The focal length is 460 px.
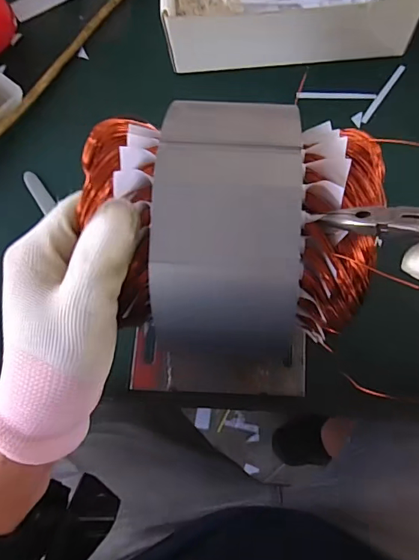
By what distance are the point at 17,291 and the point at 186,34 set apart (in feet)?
1.10

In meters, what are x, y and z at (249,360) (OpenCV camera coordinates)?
(0.032, 0.061, 0.367)

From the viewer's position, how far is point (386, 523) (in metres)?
0.53

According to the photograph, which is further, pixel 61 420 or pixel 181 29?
pixel 181 29

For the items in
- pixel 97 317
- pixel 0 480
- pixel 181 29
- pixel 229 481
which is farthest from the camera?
pixel 229 481

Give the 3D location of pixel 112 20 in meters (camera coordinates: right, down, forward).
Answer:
(-0.108, -0.292, 0.495)

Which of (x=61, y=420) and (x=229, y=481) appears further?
(x=229, y=481)

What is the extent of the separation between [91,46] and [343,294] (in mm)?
418

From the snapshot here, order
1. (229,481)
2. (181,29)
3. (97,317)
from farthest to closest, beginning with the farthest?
(229,481)
(181,29)
(97,317)

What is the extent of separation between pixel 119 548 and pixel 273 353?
27.6 centimetres

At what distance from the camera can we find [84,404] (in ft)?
0.79

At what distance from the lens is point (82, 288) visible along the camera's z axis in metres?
0.23

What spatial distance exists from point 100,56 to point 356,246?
0.40m

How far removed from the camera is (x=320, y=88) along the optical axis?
0.46 m

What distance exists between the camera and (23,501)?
0.27 meters

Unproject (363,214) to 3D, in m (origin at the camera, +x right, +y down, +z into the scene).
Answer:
(0.074, -0.032, 0.214)

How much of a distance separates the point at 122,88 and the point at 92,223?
335mm

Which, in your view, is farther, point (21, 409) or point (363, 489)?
point (363, 489)

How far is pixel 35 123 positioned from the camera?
1.578 feet

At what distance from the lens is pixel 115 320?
240mm

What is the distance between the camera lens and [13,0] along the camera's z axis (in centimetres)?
50.5

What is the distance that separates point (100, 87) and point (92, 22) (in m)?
0.07

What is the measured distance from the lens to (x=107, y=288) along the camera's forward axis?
227 millimetres
